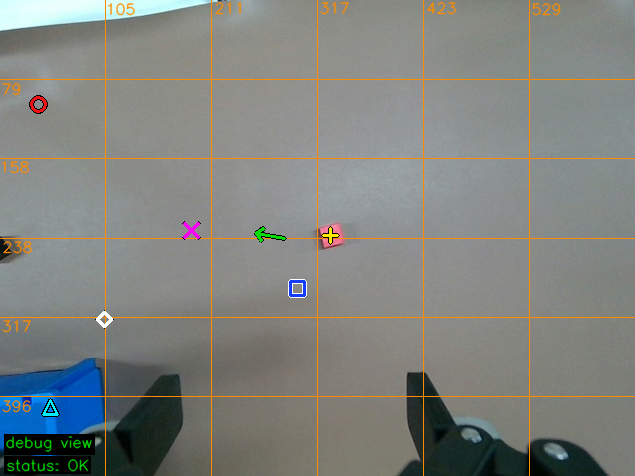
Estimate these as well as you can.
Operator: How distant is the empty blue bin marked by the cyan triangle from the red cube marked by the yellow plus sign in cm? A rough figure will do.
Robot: 47 centimeters.
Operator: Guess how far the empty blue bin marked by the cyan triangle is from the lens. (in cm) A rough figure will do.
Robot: 52 centimeters.
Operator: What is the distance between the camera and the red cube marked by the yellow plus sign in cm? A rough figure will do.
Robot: 66 centimeters.
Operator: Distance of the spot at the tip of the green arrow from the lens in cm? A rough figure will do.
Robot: 67 centimeters.
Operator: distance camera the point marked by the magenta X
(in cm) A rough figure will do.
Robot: 67 centimeters.
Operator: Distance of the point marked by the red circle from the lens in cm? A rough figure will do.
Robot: 66 centimeters.
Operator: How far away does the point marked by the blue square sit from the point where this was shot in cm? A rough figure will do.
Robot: 67 centimeters.
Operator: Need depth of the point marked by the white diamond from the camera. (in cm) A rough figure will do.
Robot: 67 centimeters.
